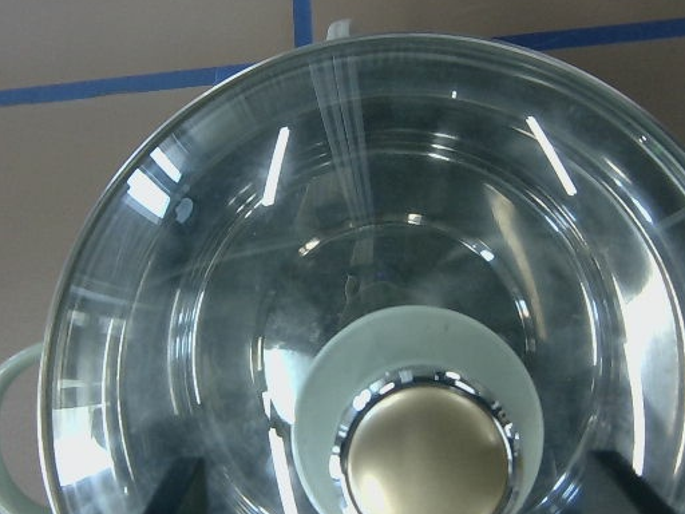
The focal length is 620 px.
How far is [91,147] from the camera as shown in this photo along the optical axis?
1.125 ft

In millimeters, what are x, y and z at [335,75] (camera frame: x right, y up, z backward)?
(-3, 62, -210)

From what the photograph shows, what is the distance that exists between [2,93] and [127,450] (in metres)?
0.23

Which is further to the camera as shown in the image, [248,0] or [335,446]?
[248,0]

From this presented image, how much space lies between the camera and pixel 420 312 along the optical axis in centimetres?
16.6

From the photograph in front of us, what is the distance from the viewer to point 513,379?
0.552 feet

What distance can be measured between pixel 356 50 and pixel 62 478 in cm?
17.0

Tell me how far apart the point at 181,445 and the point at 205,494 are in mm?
103

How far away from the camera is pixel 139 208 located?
214 millimetres

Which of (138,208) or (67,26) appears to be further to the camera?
(67,26)

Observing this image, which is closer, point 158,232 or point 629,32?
point 158,232

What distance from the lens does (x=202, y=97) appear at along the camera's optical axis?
0.678 feet

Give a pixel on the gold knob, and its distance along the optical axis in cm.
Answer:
(428, 459), 14.2 cm

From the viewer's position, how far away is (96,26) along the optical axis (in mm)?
341

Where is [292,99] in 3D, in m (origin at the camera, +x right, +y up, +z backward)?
(-0.018, 0.055, -0.214)

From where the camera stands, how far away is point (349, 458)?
144mm

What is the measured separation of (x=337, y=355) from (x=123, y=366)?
0.09 metres

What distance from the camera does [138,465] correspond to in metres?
0.22
